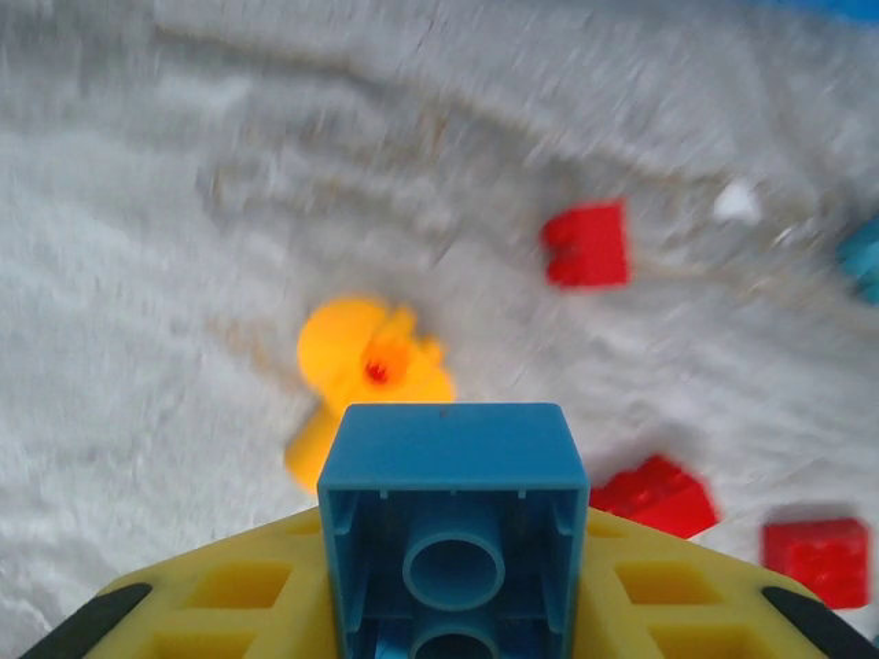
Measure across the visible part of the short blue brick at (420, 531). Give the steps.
True size ≈ 3.1 cm
Edge pixels: (324, 531), (584, 531)
Apparent size = 584 - 324 = 260 px
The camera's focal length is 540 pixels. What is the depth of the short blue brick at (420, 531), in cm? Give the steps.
Distance = focal length × true size / apparent size = 540 × 3.1 / 260 = 6.4 cm
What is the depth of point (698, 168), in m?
0.230
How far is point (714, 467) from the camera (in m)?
0.239
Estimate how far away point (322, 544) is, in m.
0.074
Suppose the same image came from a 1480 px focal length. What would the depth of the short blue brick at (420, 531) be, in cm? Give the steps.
Distance = focal length × true size / apparent size = 1480 × 3.1 / 260 = 17.6 cm
